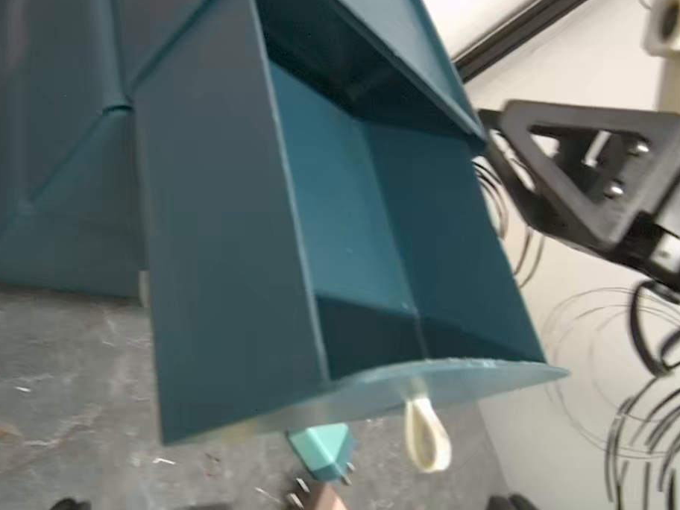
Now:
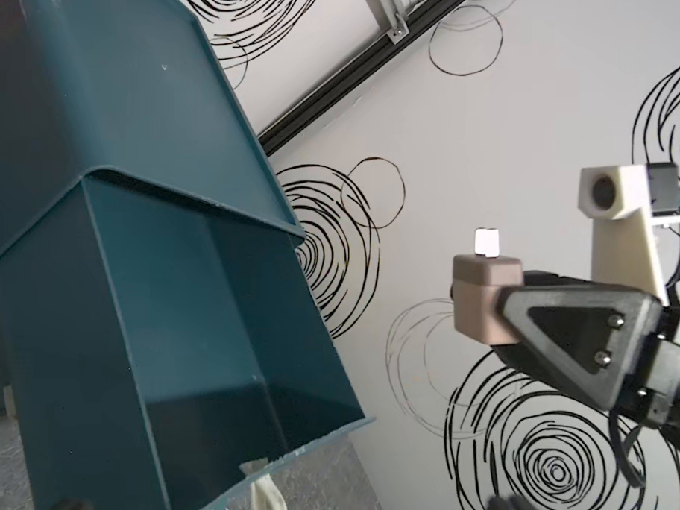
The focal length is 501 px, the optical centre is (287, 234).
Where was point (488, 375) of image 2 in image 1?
[675, 389]
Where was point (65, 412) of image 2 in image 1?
[199, 241]
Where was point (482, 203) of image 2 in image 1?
out of view
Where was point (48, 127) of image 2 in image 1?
out of view
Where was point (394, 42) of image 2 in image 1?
out of view
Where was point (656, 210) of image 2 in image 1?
moved
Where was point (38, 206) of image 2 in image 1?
[190, 4]
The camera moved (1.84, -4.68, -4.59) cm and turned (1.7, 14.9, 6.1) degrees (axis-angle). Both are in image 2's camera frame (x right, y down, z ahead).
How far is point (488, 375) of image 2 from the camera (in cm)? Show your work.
Same point in image 1: (675, 389)
Lens distortion: small, but non-square pixels can throw off triangulation
Estimated depth ~ 75.9 cm
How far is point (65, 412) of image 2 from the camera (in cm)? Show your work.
Same point in image 1: (199, 241)
Lens distortion: small, but non-square pixels can throw off triangulation
Estimated depth ~ 17.1 cm
